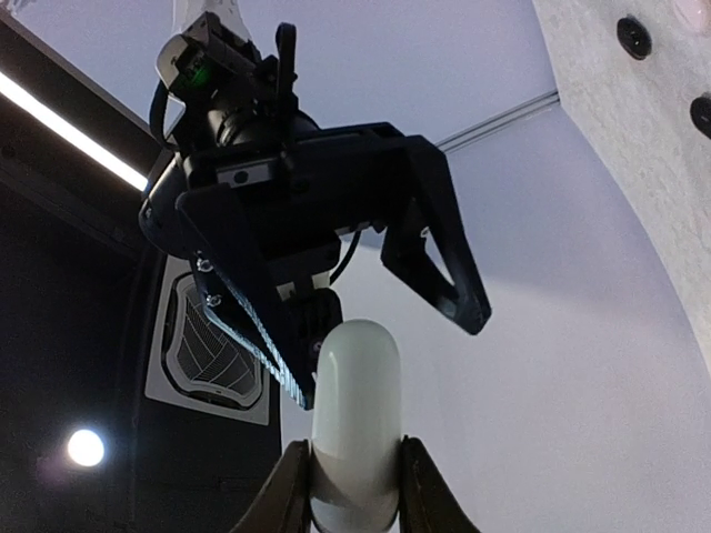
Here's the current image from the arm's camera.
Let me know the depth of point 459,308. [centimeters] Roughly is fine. about 14 centimeters
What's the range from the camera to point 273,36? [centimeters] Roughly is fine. about 71 centimeters
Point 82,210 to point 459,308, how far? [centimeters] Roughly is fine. about 278 centimeters
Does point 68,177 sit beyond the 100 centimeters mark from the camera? yes
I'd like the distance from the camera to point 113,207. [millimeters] about 2300 millimeters
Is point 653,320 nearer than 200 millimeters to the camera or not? no
